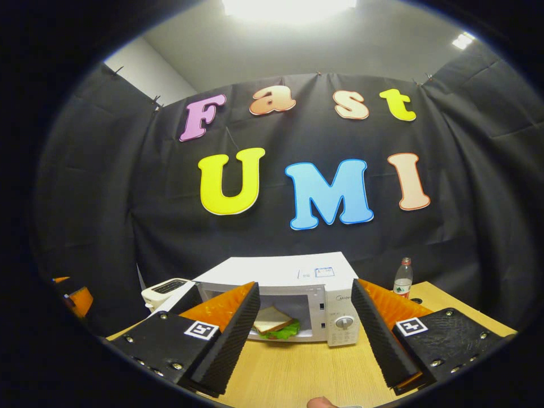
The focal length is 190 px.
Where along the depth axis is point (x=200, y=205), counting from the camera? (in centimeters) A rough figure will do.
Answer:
Roughly 79 centimeters from the viewpoint.
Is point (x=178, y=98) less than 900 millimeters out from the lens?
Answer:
no
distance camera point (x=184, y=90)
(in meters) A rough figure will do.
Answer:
Looks like 1.81 meters.
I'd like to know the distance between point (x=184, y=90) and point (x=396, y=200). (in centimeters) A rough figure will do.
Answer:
Just about 275 centimeters.
